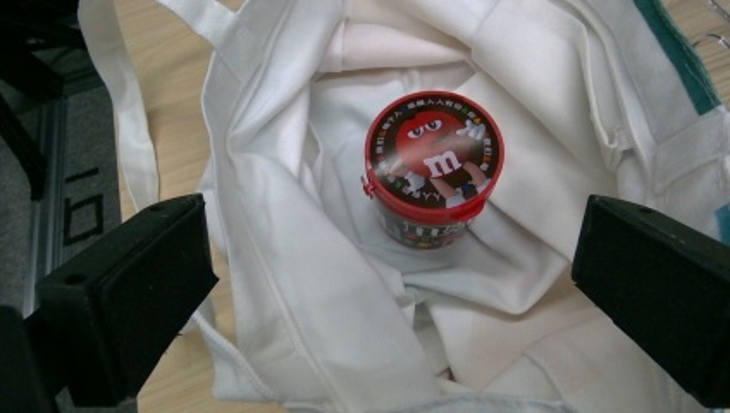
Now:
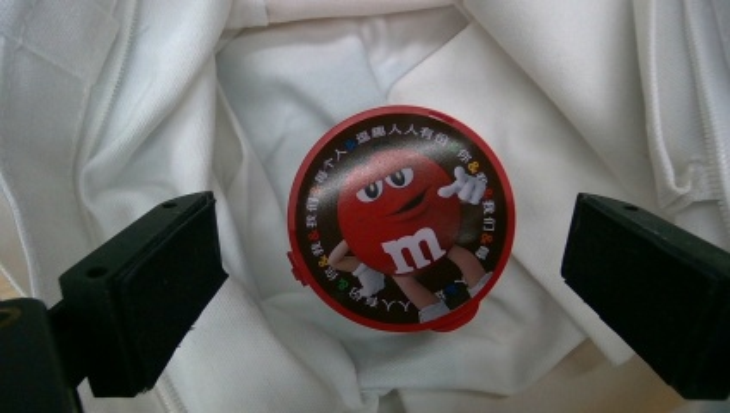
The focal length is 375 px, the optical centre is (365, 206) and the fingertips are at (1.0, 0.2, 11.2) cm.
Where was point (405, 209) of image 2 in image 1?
[436, 141]
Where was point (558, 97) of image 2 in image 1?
[537, 110]
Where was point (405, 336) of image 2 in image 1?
[435, 258]
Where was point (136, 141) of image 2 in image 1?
[261, 124]
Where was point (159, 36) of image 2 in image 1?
[281, 66]
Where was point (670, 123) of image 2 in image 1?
[603, 111]
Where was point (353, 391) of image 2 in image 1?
[399, 282]
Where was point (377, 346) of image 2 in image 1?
[415, 266]
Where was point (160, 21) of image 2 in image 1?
[283, 58]
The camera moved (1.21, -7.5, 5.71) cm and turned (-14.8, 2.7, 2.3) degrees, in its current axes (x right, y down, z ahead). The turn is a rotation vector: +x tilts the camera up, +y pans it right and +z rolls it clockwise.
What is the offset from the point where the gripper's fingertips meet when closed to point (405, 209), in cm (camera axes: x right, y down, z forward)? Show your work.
Same point in image 1: (436, 141)
Lens distortion: small
Without the rotation = (436, 141) rotated by (14.8, -2.7, -2.3) degrees = (418, 32)
Disparity in y = 32 - 209 = -177 px
Pixels from centre = 32 - 206 = -174 px
Depth = (focal length × move down - pixels from centre × move ahead) / disparity = (375 × (-7.5) - (-174) × 5.71) / (-177) = (-2812.5 - (-993.54)) / (-177) = -1818.96 / (-177) = 10.3 cm
Right of the camera = (x - centre x) × depth / focal length = (405 - 365) × 10.3 / 375 = 1.1 cm
Down from the camera = (y - centre y) × depth / focal length = (209 - 206) × 10.3 / 375 = 0.1 cm
Offset = (right, down, depth) - fingertips = (1.1, 0.1, 10.3) - (1.0, 0.2, 11.2) = (0.1, -0.1, -0.9) cm
Would closing now pinch that exact spot? yes
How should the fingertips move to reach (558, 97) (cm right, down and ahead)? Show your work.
Same point in image 1: (537, 110)
Lens distortion: small
Without the rotation = (537, 110) rotated by (14.8, -2.7, -2.3) degrees = (527, -7)
Disparity in y = -7 - 97 = -104 px
Pixels from centre = -7 - 206 = -213 px
Depth = (focal length × move down - pixels from centre × move ahead) / disparity = (375 × (-7.5) - (-213) × 5.71) / (-104) = (-2812.5 - (-1216.23)) / (-104) = -1596.27 / (-104) = 15.3 cm
Right of the camera = (x - centre x) × depth / focal length = (558 - 365) × 15.3 / 375 = 7.9 cm
Down from the camera = (y - centre y) × depth / focal length = (97 - 206) × 15.3 / 375 = -4.4 cm
Offset = (right, down, depth) - fingertips = (7.9, -4.4, 15.3) - (1.0, 0.2, 11.2) = (6.9, -4.6, 4.1) cm
Would closing now pinch that exact spot? no
